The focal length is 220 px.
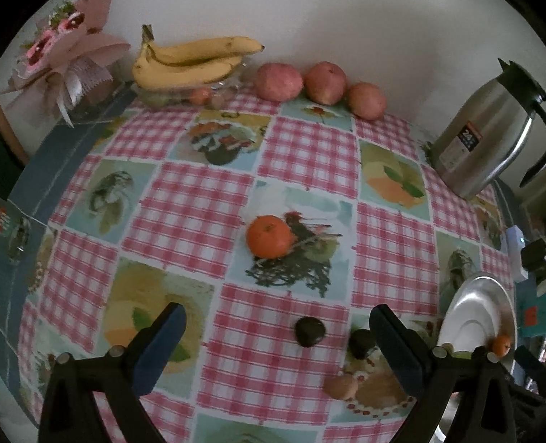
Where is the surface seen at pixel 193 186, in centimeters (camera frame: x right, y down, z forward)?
(-9.0, -4.1, 24.0)

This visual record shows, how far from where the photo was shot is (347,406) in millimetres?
146

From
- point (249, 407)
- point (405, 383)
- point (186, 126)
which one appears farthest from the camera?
point (186, 126)

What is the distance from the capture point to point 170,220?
0.718 ft

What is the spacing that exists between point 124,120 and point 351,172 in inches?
14.97

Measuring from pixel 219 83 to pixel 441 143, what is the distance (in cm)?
37.3

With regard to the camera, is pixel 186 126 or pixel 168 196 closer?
pixel 168 196

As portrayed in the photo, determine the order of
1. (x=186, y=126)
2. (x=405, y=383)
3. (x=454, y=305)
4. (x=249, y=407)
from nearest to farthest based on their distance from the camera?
(x=405, y=383)
(x=249, y=407)
(x=454, y=305)
(x=186, y=126)

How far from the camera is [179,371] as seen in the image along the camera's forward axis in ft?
0.50

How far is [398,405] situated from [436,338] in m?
0.09

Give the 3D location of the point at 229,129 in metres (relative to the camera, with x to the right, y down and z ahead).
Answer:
(-0.060, -0.130, 0.287)

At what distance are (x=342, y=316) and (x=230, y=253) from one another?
0.12 meters

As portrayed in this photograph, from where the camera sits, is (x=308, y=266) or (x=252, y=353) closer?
(x=252, y=353)

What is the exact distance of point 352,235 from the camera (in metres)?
0.23

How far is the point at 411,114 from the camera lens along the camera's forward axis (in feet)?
1.15

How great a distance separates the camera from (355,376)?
0.529 ft

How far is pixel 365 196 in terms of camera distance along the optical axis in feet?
0.83

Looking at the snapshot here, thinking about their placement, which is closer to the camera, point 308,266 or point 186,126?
point 308,266

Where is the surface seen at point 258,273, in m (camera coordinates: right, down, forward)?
(-0.014, 0.049, 0.202)

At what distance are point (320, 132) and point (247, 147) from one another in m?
0.11

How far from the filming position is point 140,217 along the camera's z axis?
0.713 ft

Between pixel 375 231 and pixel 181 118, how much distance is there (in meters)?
0.32

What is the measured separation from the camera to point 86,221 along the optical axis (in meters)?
0.21
